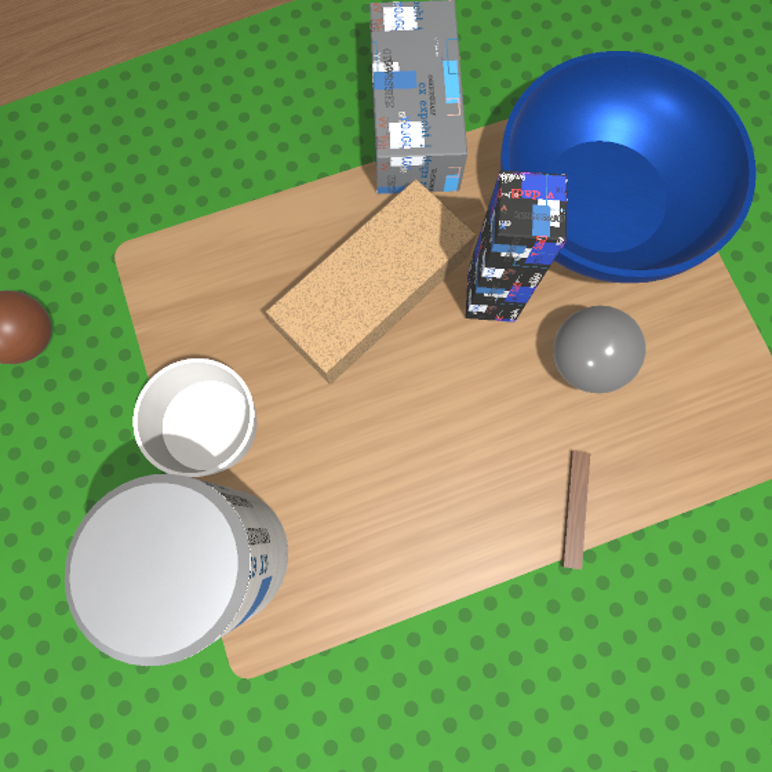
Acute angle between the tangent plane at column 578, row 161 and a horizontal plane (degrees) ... 0 degrees
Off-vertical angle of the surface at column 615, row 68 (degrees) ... 10 degrees
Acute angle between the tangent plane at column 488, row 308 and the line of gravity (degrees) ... 0 degrees
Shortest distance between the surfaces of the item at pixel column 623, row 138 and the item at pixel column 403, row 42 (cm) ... 2 centimeters
